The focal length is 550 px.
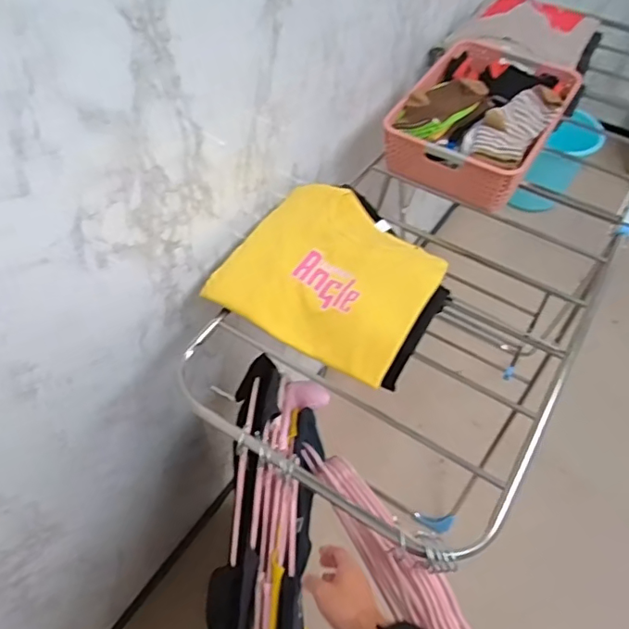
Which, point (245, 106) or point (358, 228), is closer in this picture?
point (245, 106)

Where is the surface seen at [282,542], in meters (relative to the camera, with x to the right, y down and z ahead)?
(-0.042, 0.294, 0.698)

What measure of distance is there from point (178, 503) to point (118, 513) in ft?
0.823

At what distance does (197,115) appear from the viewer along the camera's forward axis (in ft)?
2.254

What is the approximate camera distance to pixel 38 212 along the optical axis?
54.6 centimetres

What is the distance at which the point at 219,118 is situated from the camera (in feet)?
2.378

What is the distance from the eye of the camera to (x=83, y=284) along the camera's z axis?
2.135ft

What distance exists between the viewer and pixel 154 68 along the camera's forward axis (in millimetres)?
593

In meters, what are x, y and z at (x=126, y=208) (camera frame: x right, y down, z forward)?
(-0.226, -0.127, 0.655)

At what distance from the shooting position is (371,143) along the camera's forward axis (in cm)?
116.8

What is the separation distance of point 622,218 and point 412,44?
53.8 centimetres

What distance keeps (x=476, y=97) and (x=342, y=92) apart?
0.856ft

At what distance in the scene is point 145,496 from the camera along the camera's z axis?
106.1cm

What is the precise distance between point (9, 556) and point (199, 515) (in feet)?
1.938

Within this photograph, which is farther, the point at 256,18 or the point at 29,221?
the point at 256,18

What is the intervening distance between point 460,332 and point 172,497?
2.399 ft

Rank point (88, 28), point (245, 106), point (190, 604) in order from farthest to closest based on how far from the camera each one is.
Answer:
point (190, 604), point (245, 106), point (88, 28)

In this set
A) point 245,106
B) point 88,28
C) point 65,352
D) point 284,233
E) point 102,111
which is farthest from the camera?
point 284,233

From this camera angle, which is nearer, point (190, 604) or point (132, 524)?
point (132, 524)

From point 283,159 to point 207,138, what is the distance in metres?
0.210

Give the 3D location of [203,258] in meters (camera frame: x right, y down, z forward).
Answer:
(-0.172, -0.086, 0.846)

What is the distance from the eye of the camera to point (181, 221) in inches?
29.81

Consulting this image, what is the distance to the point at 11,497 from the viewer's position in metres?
0.709
